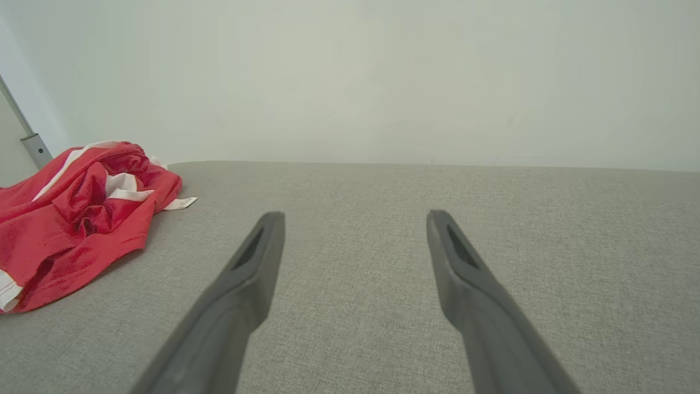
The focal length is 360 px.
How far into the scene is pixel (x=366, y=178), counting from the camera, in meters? The depth of pixel (x=366, y=178) is 0.404 m.
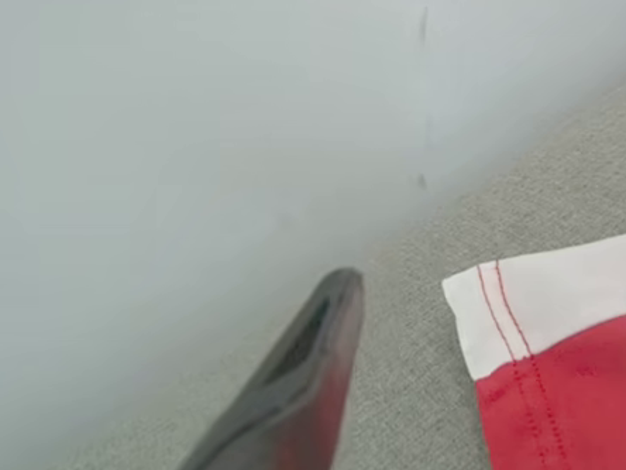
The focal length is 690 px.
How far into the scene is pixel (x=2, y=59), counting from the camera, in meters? The depth of pixel (x=2, y=59) is 0.294 m.
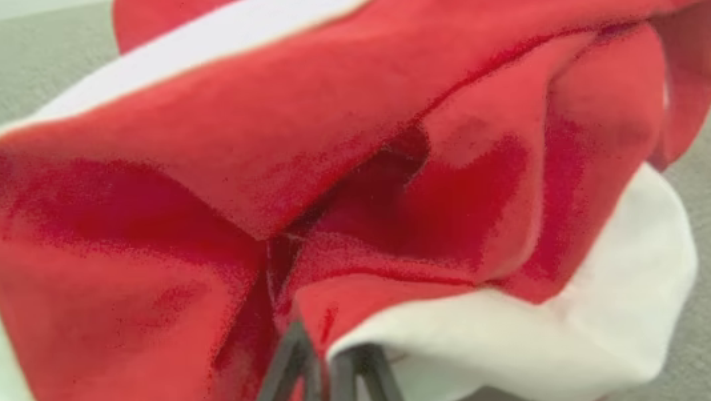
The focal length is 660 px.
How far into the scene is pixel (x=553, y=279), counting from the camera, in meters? The depth of pixel (x=553, y=279) is 0.125 m.
